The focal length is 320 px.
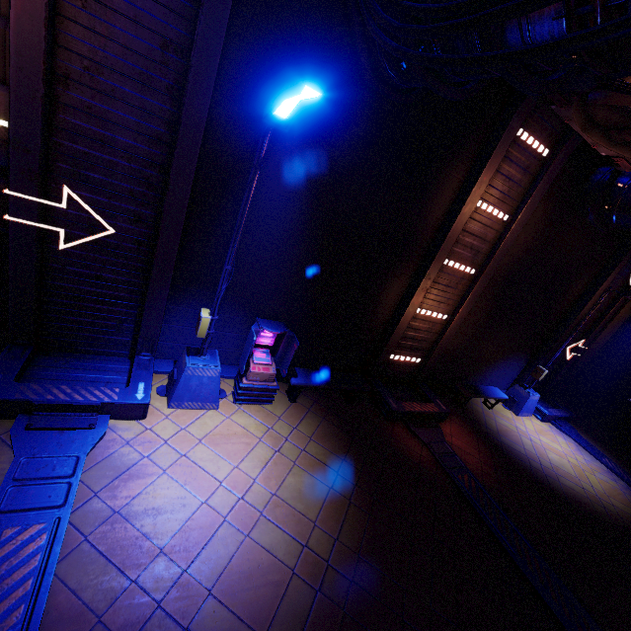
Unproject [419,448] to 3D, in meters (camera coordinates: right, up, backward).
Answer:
(2.83, -3.64, -8.61)

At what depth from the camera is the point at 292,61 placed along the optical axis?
568 cm

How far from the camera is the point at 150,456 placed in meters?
5.58

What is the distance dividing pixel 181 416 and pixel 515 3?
7.51m

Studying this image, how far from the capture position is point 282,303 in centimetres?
813

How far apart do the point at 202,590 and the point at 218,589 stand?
0.69 ft

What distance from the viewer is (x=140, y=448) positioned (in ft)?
18.5

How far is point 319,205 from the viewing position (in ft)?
23.5

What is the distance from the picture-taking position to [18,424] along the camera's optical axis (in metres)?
5.10

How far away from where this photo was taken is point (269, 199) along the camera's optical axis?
673 centimetres

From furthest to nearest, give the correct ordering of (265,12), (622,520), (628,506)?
(628,506) > (622,520) > (265,12)

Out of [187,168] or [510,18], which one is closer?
[510,18]

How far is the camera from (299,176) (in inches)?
264

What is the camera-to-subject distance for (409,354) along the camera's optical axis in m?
10.6

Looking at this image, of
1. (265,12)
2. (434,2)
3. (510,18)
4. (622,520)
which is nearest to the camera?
(510,18)

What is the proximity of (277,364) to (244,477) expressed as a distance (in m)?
2.65

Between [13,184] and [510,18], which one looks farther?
[13,184]

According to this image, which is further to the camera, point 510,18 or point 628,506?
point 628,506

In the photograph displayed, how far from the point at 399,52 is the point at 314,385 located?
6680mm

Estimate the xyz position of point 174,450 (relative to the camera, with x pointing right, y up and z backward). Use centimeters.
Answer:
(-261, -251, -585)

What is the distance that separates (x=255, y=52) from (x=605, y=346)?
68.9 ft

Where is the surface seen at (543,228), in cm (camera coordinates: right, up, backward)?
(729, 277, -1009)

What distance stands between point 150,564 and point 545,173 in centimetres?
1183
